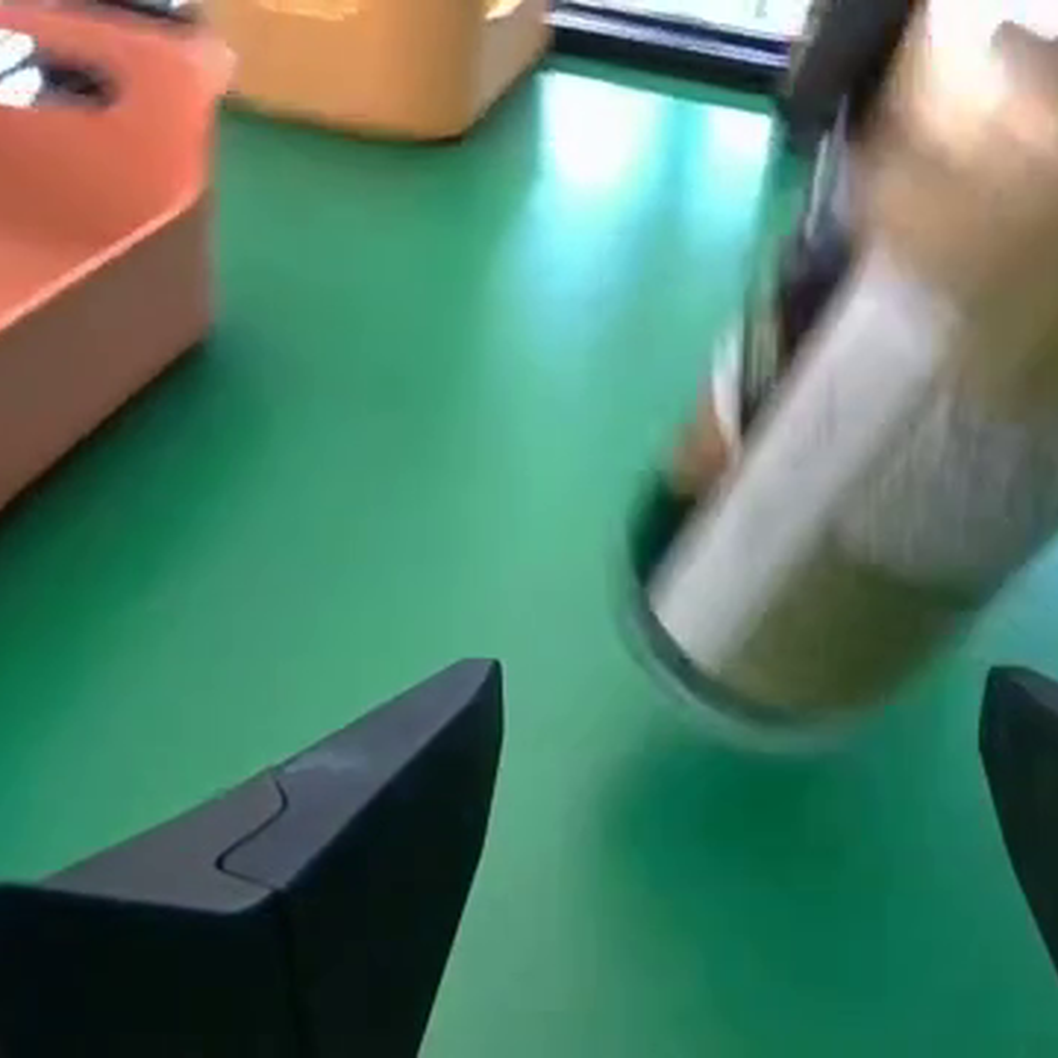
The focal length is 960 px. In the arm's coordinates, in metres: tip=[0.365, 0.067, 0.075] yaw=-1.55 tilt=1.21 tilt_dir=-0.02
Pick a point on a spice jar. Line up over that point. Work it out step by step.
Spice jar: at (915, 442)
Where the gripper would land: (666, 1016)
Offset right in the image ≈ 0.016 m
Offset up in the image ≈ 0.018 m
Image right, in the arm's axes = (cos(yaw), sin(yaw)) = (cos(-1.55), sin(-1.55)) = (0.021, -1.000)
Image up, in the arm's axes = (-sin(yaw), cos(yaw)) = (1.000, 0.021)
Move = offset right × image right + offset up × image up = 0.016 × (0.021, -1.000) + 0.018 × (1.000, 0.021) = (0.018, -0.016) m
New position = tip + move = (0.365, 0.067) + (0.018, -0.016) = (0.383, 0.051) m
Length of the move = √(0.018² + (-0.016)²) = 0.024 m
Lined up before the move (within 0.02 m)? 0.024 ≥ 0.02, so no
